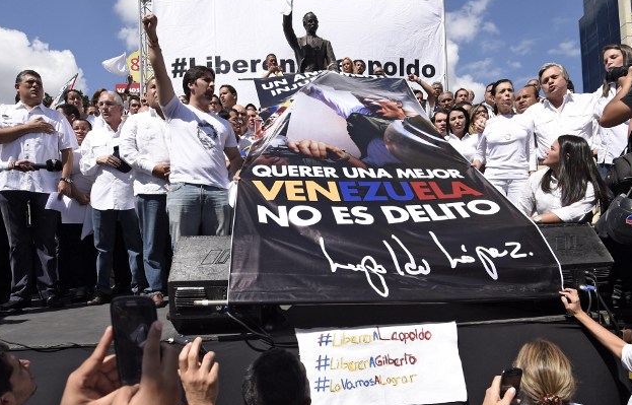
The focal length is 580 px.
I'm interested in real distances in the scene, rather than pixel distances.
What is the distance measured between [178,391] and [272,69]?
7.24m

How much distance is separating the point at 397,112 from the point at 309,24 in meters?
2.92

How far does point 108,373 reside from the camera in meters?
1.32

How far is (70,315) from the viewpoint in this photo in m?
3.73

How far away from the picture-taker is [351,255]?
8.92ft

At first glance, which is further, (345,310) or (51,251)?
(51,251)

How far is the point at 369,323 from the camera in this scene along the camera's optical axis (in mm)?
2716

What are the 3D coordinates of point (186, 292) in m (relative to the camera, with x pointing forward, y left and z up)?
(2.72, 0.62, -0.43)

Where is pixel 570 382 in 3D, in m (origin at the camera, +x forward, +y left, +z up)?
(2.19, -0.96, -0.68)

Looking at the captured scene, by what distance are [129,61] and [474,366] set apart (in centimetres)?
1570

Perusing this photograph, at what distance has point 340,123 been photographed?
12.6 feet

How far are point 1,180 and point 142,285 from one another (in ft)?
4.19

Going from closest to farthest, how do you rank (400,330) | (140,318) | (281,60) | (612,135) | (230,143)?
(140,318) → (400,330) → (230,143) → (612,135) → (281,60)

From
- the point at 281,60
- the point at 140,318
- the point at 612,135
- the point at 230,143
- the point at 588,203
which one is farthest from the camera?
the point at 281,60

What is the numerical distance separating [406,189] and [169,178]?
1.69m

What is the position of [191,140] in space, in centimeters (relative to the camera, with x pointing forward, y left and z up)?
(392, 85, 42)

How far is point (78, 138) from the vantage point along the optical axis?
19.8ft

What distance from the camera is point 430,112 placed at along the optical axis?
7.86 meters

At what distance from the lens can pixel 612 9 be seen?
36331 millimetres

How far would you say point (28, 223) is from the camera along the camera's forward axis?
4.23 meters

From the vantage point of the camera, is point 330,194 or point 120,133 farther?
point 120,133

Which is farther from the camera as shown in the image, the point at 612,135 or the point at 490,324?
the point at 612,135

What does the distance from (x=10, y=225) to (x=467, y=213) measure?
3221mm
